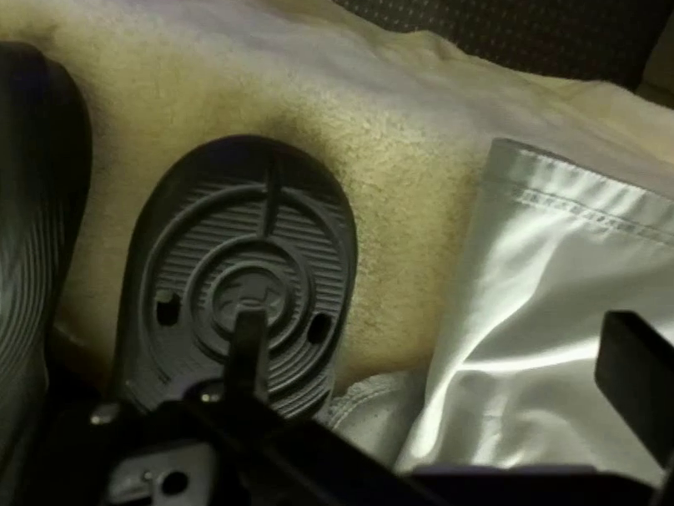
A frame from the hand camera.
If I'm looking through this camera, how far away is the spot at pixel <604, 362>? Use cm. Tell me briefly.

In camera coordinates, the spot at pixel <604, 362> has a depth of 16.0 cm.

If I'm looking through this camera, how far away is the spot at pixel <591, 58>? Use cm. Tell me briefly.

In camera coordinates, the spot at pixel <591, 58> has a depth of 116.0 cm.

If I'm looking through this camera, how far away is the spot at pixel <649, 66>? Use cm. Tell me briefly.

In camera coordinates, the spot at pixel <649, 66> has a depth of 92.6 cm.

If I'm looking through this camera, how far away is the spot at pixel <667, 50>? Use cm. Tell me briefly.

In camera coordinates, the spot at pixel <667, 50> has a depth of 81.7 cm.

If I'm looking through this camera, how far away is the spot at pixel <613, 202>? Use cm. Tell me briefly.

In camera coordinates, the spot at pixel <613, 202> has a depth of 20.2 cm.

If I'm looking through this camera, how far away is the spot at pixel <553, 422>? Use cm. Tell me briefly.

In camera coordinates, the spot at pixel <553, 422> has a depth of 22.4 cm.

